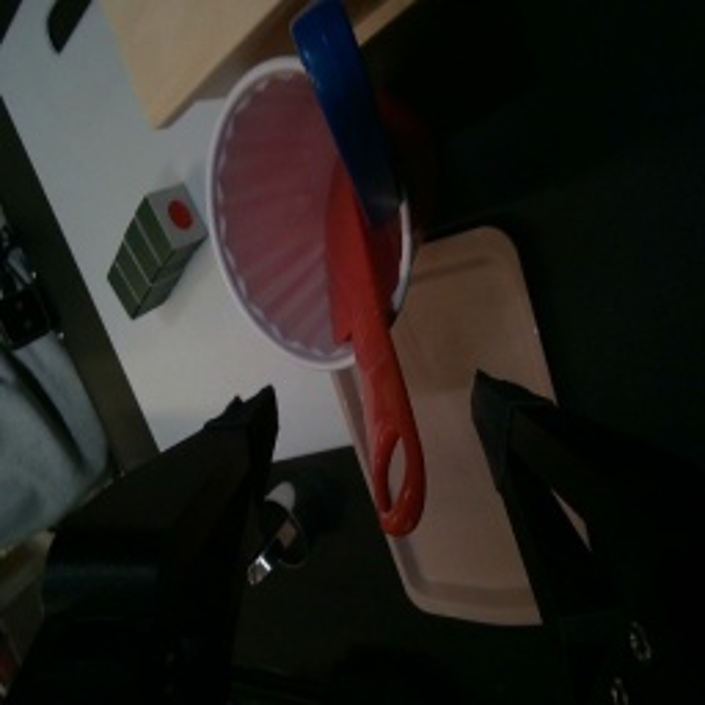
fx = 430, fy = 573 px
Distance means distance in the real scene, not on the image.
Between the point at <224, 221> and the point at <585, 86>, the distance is 18.0 cm.
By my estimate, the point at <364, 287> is 17.6 cm from the camera.
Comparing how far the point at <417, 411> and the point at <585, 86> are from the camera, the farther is the point at <417, 411>.
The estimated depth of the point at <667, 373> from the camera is 22.8 cm.
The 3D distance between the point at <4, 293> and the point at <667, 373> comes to 59.4 cm.
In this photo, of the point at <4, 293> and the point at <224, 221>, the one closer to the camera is the point at <224, 221>.
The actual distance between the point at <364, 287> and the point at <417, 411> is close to 14.8 cm.
